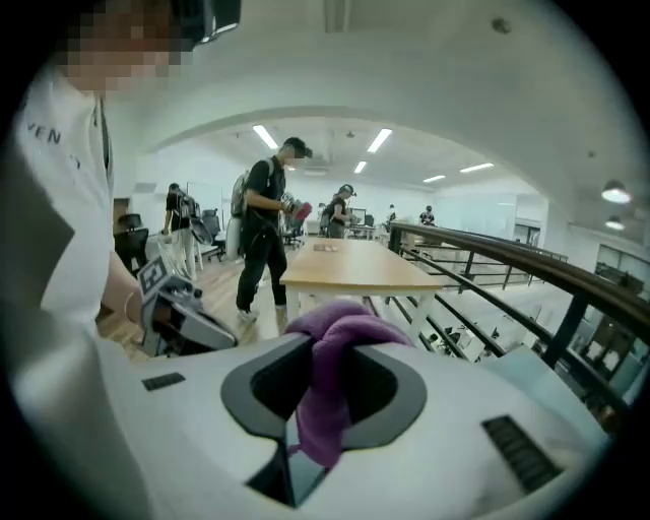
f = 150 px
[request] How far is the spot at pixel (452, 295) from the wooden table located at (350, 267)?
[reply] 2047 millimeters
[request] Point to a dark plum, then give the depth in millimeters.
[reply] I don't see any dark plum in this image.
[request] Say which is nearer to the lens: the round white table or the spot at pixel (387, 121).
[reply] This image doesn't seem to have a round white table in it.
